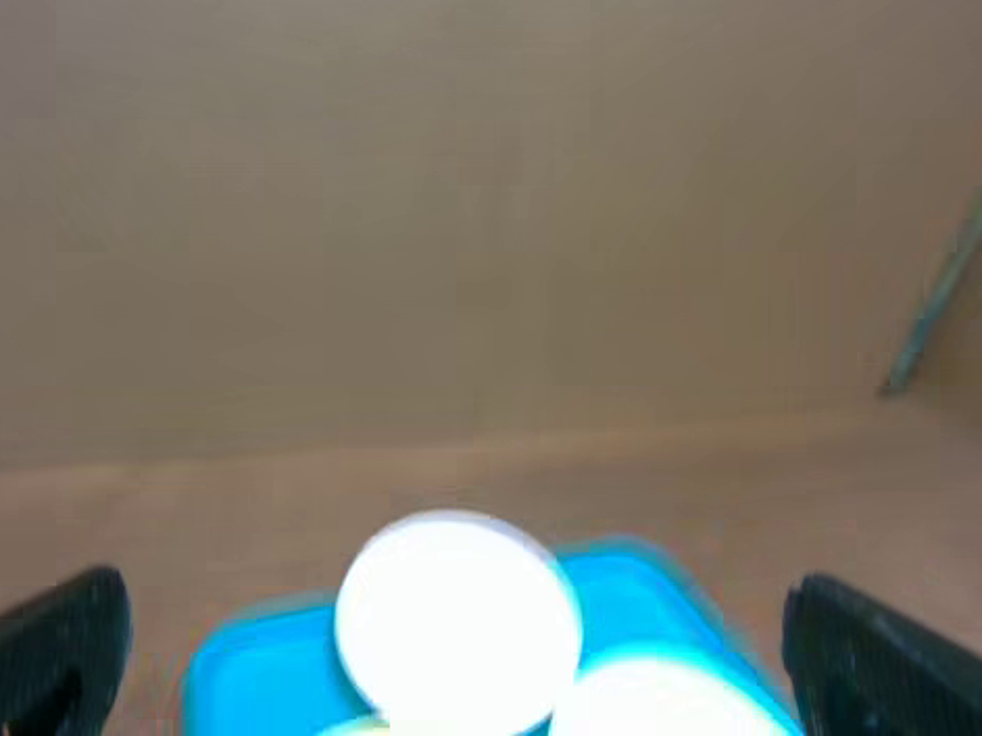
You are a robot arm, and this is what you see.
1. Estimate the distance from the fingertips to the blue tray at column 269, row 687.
44.8 centimetres
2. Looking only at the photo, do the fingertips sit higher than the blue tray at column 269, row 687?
yes
